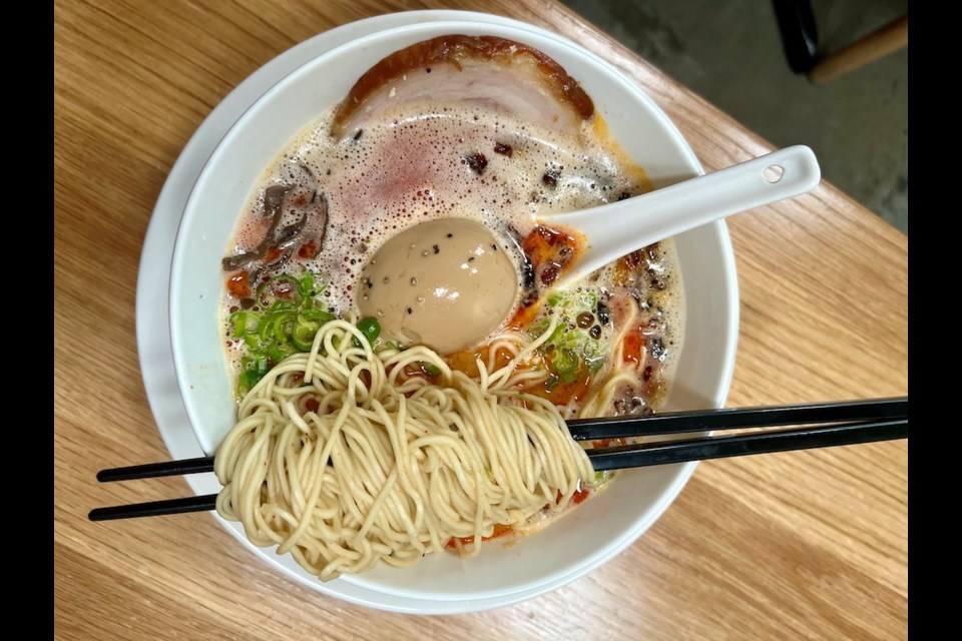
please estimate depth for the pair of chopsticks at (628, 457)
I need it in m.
around 0.252 metres

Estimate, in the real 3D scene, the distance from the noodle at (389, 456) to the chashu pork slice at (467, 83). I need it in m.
around 0.106 metres

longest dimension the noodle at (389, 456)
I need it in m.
around 0.099 metres

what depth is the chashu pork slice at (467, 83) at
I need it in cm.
around 25.7 centimetres

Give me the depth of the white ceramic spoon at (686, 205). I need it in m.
around 0.253 metres

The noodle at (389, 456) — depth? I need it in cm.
around 25.1 centimetres

